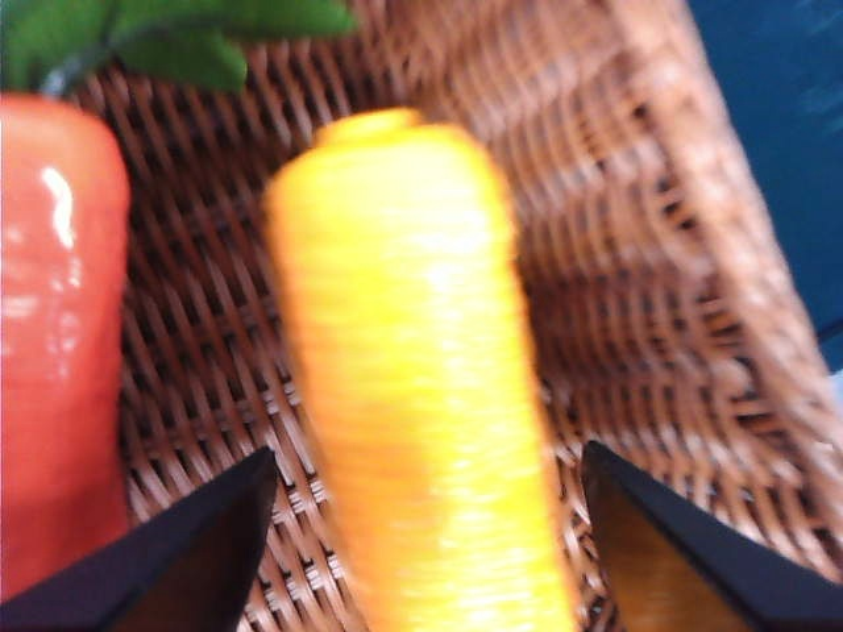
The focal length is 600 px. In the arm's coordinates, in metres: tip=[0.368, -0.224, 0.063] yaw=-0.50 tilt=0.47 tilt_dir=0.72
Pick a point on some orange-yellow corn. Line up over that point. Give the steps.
Orange-yellow corn: at (390, 220)
Going straight down, the gripper lands at: (436, 460)
Gap right in the image ≈ -0.012 m
Gap up in the image ≈ 0.043 m
Image right, in the arm's axes = (cos(yaw), sin(yaw)) = (cos(-0.50), sin(-0.50)) = (0.878, -0.479)
Image up, in the arm's axes = (-sin(yaw), cos(yaw)) = (0.479, 0.878)
Move = gap right × image right + gap up × image up = -0.012 × (0.878, -0.479) + 0.043 × (0.479, 0.878) = (0.010, 0.044) m
Goal = tip + move = (0.368, -0.224) + (0.010, 0.044) = (0.378, -0.180) m
Length of the move = √(0.010² + 0.044²) = 0.045 m
Already lined up (within 0.02 m)? 0.045 ≥ 0.02, so no
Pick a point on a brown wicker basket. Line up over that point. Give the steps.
Brown wicker basket: at (677, 352)
Going straight down, the gripper lands at: (436, 460)
Gap right in the image ≈ 0.048 m
Gap up in the image ≈ 0.022 m
Image right, in the arm's axes = (cos(yaw), sin(yaw)) = (cos(-0.50), sin(-0.50)) = (0.878, -0.479)
Image up, in the arm's axes = (-sin(yaw), cos(yaw)) = (0.479, 0.878)
Move = gap right × image right + gap up × image up = 0.048 × (0.878, -0.479) + 0.022 × (0.479, 0.878) = (0.053, -0.004) m
Goal = tip + move = (0.368, -0.224) + (0.053, -0.004) = (0.421, -0.228) m
Length of the move = √(0.053² + (-0.004)²) = 0.053 m
Already lined up (within 0.02 m)? 0.053 ≥ 0.02, so no
